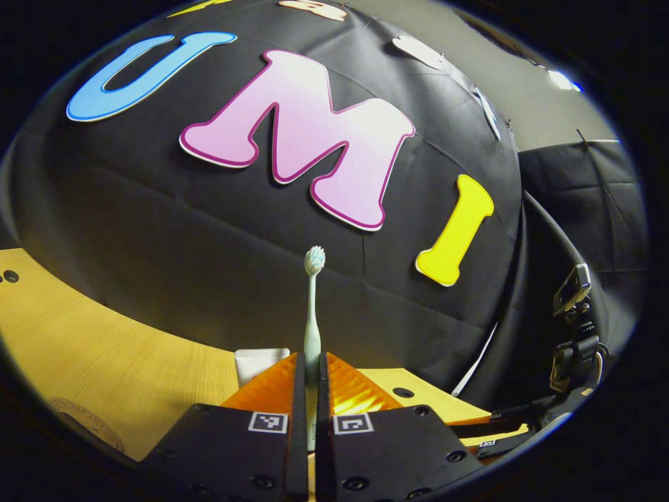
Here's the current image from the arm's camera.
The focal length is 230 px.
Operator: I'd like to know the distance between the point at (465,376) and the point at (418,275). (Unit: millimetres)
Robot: Approx. 617 mm
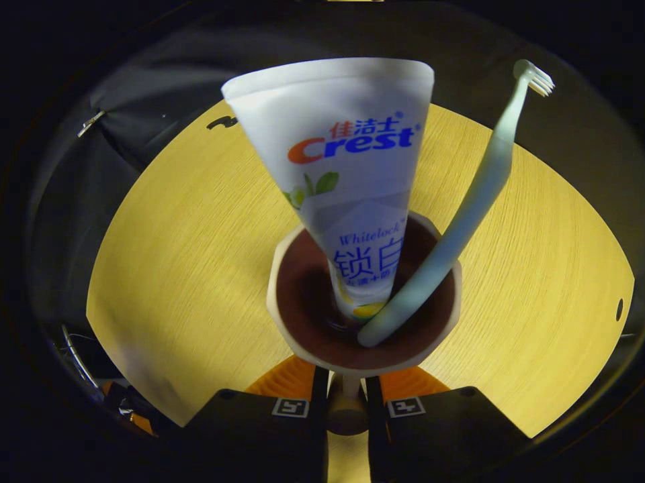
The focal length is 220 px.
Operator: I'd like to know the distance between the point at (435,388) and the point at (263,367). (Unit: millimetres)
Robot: Approx. 182 mm
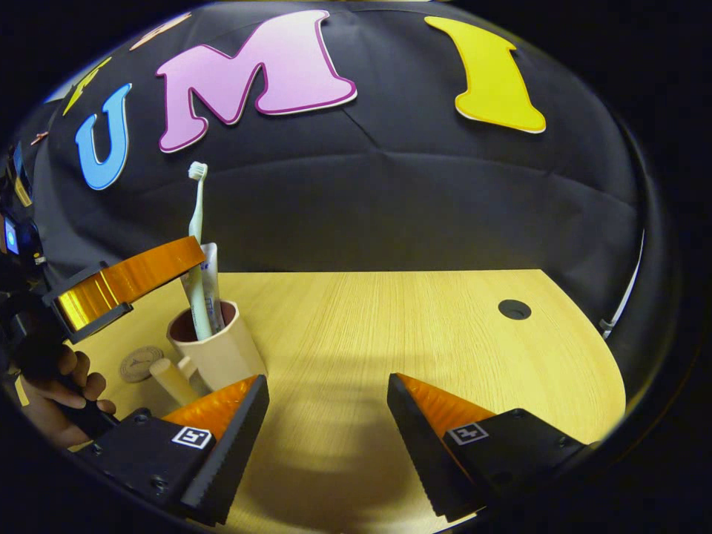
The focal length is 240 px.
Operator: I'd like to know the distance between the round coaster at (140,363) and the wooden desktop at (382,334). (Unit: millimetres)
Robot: Approx. 381 mm
